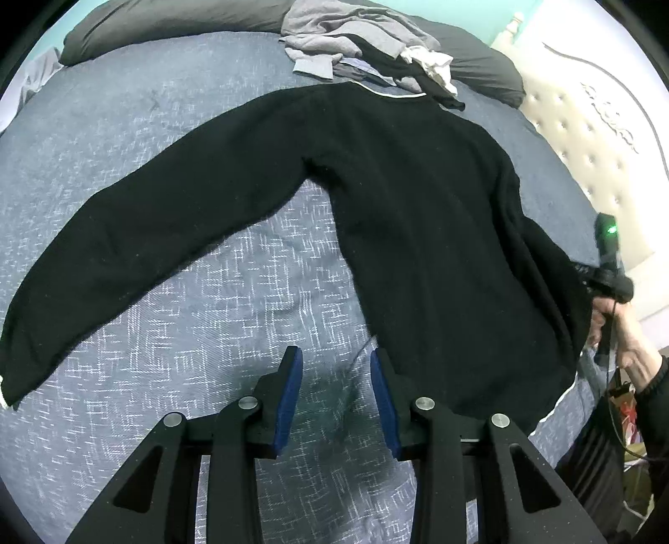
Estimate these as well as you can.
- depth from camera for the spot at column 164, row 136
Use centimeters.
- Approx. 20.8 centimeters
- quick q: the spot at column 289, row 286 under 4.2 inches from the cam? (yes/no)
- No
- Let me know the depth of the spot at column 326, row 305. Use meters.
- Approx. 0.200 meters
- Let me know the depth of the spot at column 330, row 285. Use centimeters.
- Approx. 20.8 centimeters
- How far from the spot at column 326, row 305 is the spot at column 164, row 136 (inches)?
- Approx. 10.4 inches
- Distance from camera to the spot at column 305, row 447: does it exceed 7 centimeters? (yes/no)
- Yes
